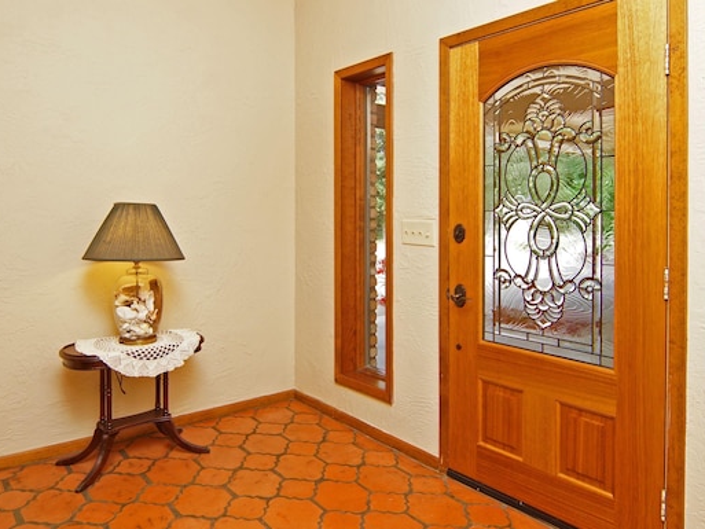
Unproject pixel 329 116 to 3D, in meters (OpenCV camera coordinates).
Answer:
(-0.14, -0.88, 3.42)

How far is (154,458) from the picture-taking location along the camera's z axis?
290 cm

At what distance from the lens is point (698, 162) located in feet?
5.97

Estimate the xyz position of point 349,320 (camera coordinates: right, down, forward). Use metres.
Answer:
(-0.02, 0.33, 3.42)

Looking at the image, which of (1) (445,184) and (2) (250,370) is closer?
(1) (445,184)

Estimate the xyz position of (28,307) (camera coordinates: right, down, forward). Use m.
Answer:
(-1.58, 0.21, 2.83)

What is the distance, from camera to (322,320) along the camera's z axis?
3552mm

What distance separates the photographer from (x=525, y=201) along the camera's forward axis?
7.68 ft

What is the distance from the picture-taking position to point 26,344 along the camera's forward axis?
9.29 feet

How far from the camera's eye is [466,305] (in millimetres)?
2556

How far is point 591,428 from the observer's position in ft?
7.04

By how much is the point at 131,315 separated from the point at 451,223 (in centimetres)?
157

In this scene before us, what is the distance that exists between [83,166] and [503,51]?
209 cm

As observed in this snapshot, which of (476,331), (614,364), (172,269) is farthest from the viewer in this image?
(172,269)

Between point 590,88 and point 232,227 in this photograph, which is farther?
point 232,227

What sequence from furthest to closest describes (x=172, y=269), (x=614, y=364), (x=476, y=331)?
(x=172, y=269) → (x=476, y=331) → (x=614, y=364)

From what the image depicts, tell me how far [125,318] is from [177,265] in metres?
0.57

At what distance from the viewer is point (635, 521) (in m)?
2.02

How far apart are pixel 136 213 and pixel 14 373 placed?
38.5 inches

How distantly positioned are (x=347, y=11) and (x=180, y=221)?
1.49m

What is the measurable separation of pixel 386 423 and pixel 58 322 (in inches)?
69.0

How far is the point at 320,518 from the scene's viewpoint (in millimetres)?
2311

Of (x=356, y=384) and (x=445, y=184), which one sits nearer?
(x=445, y=184)
